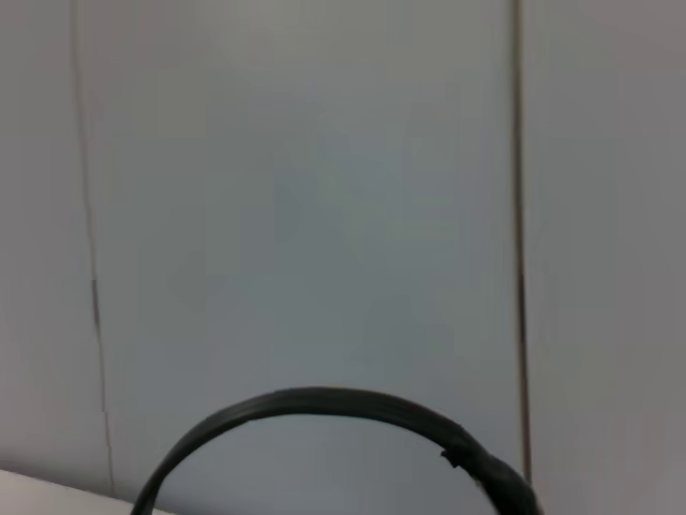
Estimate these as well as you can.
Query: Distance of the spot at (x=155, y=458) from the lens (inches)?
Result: 23.0 in.
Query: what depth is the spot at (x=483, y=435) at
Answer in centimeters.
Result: 43.1 cm.
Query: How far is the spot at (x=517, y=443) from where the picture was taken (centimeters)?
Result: 42.1 cm.
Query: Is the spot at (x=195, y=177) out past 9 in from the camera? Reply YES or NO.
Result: YES.
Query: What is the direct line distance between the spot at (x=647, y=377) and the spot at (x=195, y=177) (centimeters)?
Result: 35.4 cm.
